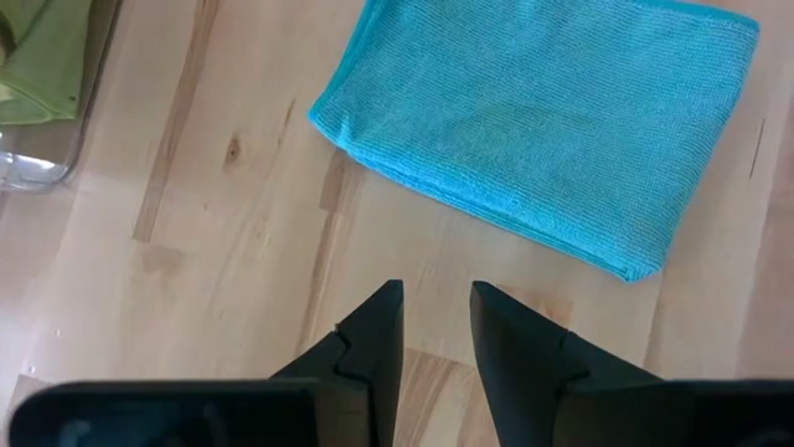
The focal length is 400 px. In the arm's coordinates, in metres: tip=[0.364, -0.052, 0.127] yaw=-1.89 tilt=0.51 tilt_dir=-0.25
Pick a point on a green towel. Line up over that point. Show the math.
Green towel: pixel (45, 24)
Going straight down, the gripper lands at: (427, 294)
Error right in the picture ≈ -0.207 m
Error up in the picture ≈ 0.146 m
Picture right, in the arm's axes = (cos(yaw), sin(yaw)) = (cos(-1.89), sin(-1.89)) = (-0.314, -0.949)
Picture up, in the arm's axes = (-sin(yaw), cos(yaw)) = (0.949, -0.314)
Move = error right × picture right + error up × picture up = -0.207 × (-0.314, -0.949) + 0.146 × (0.949, -0.314) = (0.204, 0.151) m
Target = tip + move = (0.364, -0.052) + (0.204, 0.151) = (0.568, 0.099) m
Length of the move = √(0.204² + 0.151²) = 0.254 m
Already lined up (within 0.02 m)? 0.254 ≥ 0.02, so no
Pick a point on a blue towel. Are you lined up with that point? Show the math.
Blue towel: pixel (539, 109)
Going straight down, the gripper lands at: (427, 294)
Error right in the picture ≈ 0.064 m
Error up in the picture ≈ 0.101 m
Picture right, in the arm's axes = (cos(yaw), sin(yaw)) = (cos(-1.89), sin(-1.89)) = (-0.314, -0.949)
Picture up, in the arm's axes = (-sin(yaw), cos(yaw)) = (0.949, -0.314)
Move = error right × picture right + error up × picture up = 0.064 × (-0.314, -0.949) + 0.101 × (0.949, -0.314) = (0.076, -0.092) m
Target = tip + move = (0.364, -0.052) + (0.076, -0.092) = (0.440, -0.144) m
Length of the move = √(0.076² + (-0.092)²) = 0.119 m
Lined up (within 0.02 m)? 0.119 ≥ 0.02, so no
